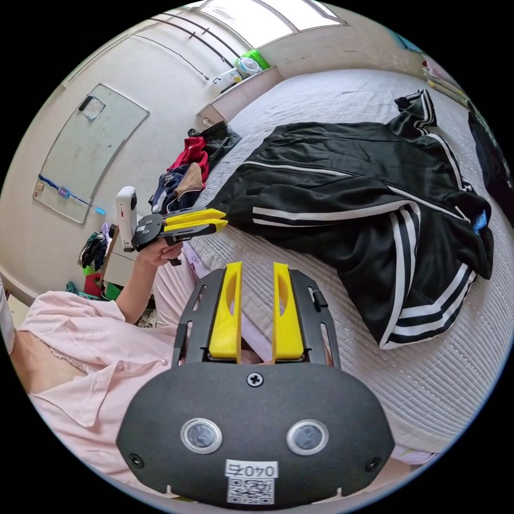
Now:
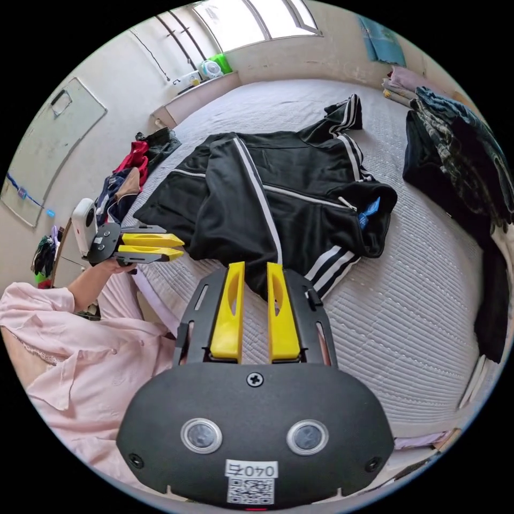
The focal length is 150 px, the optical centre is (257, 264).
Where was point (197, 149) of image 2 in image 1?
[267, 140]
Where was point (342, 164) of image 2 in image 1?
[444, 167]
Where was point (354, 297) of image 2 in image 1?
[468, 320]
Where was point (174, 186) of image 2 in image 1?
[251, 179]
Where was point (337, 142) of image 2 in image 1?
[432, 140]
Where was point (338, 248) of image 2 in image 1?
[466, 267]
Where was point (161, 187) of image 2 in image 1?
[233, 181]
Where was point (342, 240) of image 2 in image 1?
[468, 258]
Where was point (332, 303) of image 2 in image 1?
[454, 330]
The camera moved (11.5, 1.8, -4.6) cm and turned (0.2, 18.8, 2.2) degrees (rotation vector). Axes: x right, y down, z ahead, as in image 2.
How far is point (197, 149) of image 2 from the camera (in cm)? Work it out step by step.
In image 1: (267, 140)
Lens distortion: too large to triangulate
Estimated depth ≈ 45.6 cm
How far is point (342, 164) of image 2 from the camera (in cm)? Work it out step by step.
In image 1: (444, 167)
Lens distortion: too large to triangulate
Estimated depth ≈ 24.5 cm
